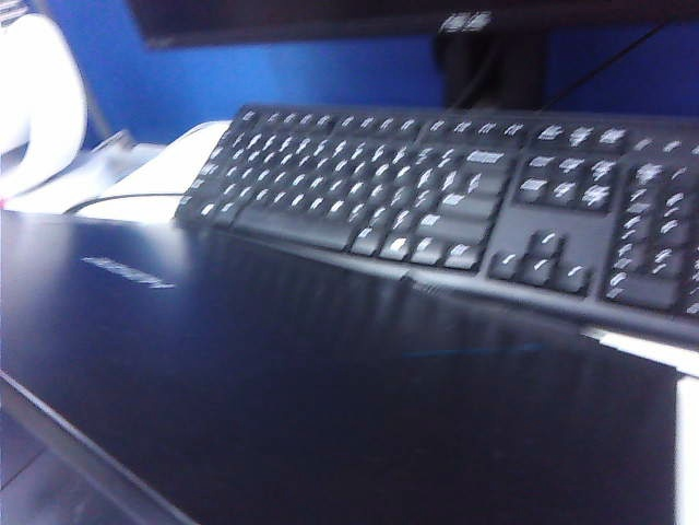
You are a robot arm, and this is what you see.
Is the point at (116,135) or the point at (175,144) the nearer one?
Should be the point at (175,144).
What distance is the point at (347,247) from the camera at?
Looks like 14.1 in.
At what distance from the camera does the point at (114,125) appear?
Estimated at 32.5 in.
